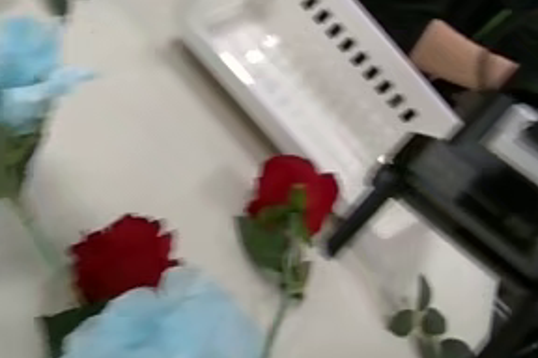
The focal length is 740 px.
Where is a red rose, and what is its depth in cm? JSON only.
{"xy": [122, 256], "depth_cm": 48.2}
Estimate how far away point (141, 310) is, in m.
0.41
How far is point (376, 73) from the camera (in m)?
0.97
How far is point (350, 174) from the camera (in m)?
0.90
